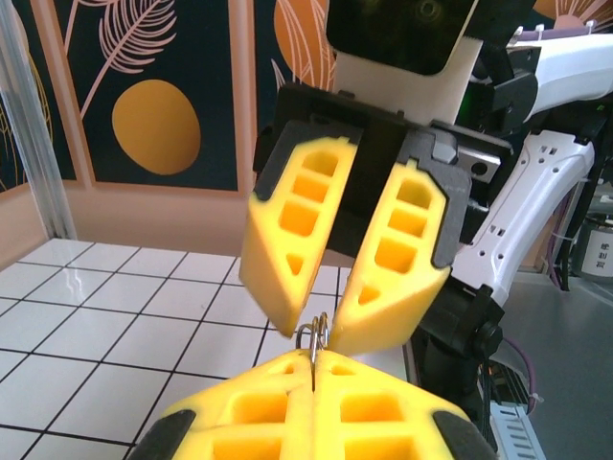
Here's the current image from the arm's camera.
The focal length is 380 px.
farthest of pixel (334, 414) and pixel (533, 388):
pixel (533, 388)
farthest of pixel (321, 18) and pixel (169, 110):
pixel (169, 110)
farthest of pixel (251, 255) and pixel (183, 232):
pixel (183, 232)
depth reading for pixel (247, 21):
62.2 cm
